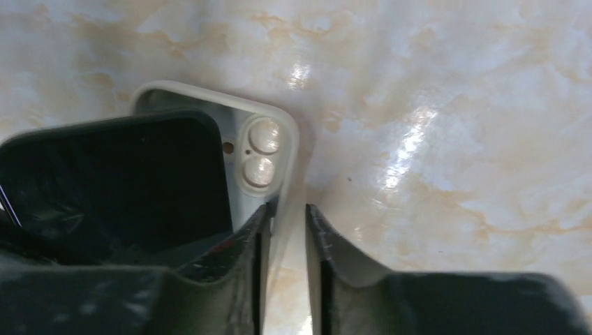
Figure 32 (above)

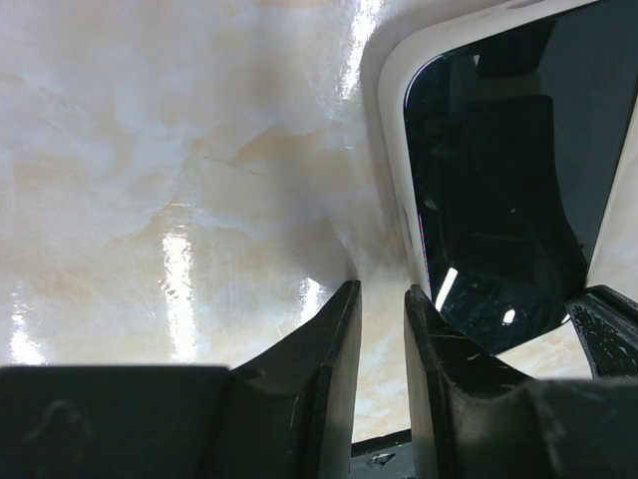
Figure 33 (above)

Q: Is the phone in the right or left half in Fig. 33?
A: right
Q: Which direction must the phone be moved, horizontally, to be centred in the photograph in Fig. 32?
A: right
